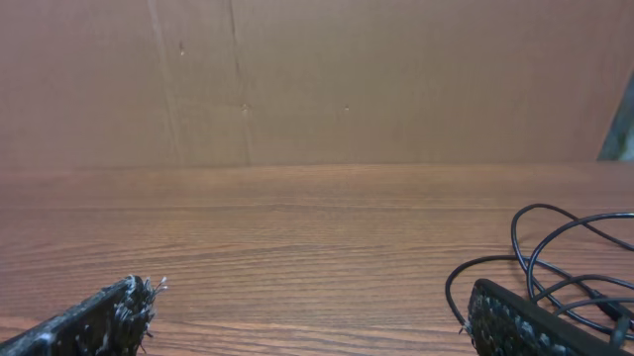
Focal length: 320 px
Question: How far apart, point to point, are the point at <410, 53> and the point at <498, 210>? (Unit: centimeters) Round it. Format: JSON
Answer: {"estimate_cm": 29}

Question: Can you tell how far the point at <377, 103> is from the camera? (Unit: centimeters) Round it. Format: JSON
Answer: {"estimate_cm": 58}

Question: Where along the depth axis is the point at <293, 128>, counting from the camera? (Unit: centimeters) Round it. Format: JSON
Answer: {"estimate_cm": 61}

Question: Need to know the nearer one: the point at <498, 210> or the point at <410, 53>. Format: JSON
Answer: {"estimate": "point at <498, 210>"}

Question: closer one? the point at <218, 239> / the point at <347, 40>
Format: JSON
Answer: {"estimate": "point at <218, 239>"}

